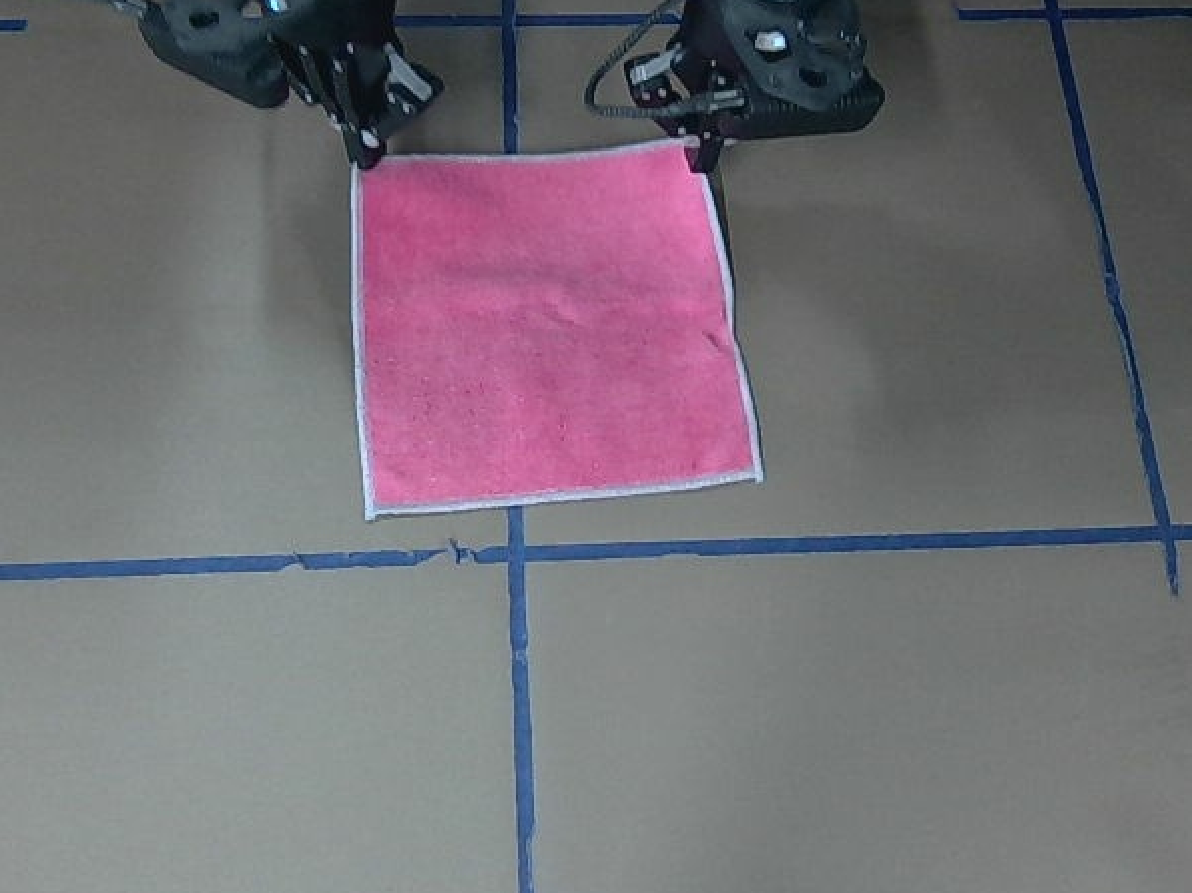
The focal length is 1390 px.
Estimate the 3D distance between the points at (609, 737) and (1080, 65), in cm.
59.3
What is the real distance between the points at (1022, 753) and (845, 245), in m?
0.342
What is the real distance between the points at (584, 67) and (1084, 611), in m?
0.493
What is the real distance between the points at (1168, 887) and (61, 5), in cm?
91.4
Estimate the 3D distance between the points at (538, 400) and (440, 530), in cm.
10.3
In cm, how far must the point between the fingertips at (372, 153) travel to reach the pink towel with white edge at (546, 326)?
15.4
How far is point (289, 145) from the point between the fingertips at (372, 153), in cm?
10.1
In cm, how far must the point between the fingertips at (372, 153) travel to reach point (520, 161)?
11.8
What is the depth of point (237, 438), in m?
0.852
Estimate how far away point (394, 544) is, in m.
0.831
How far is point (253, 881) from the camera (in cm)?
75.2
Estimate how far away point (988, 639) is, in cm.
82.2
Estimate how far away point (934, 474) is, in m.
0.867
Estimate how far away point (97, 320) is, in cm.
88.2
